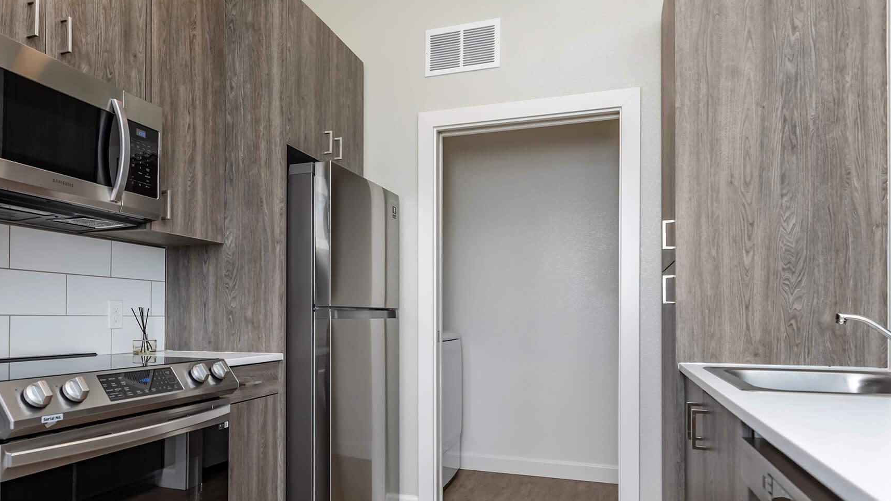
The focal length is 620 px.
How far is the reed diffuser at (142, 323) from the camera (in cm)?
252.1
